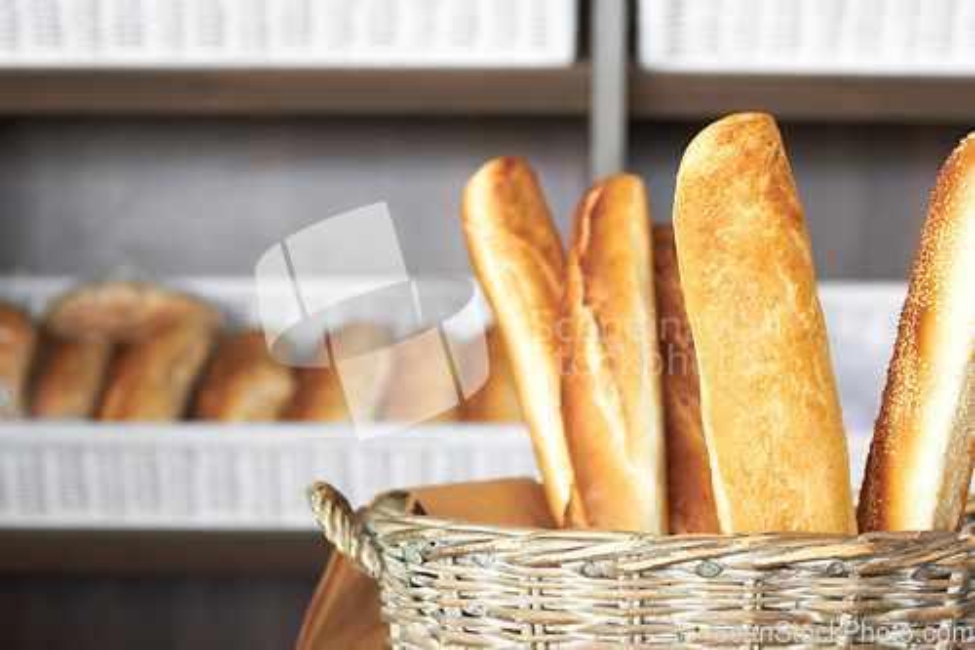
width across the crusty bread loaf at pixel [761, 336]: 3.3 inches
